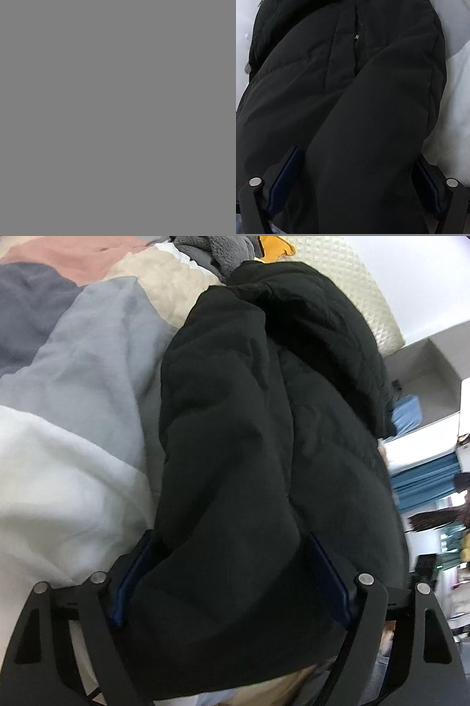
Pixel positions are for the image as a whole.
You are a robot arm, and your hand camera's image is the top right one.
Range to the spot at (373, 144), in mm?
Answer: It's roughly 82 mm from the lens.
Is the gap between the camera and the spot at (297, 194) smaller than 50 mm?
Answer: Nope
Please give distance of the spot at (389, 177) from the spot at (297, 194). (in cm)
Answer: Straight line: 6.3 cm.
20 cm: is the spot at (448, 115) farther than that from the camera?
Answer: Nope
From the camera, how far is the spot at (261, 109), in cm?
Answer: Around 15.9 cm.
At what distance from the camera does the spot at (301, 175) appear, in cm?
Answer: The camera is 10.2 cm from the spot at (301, 175).
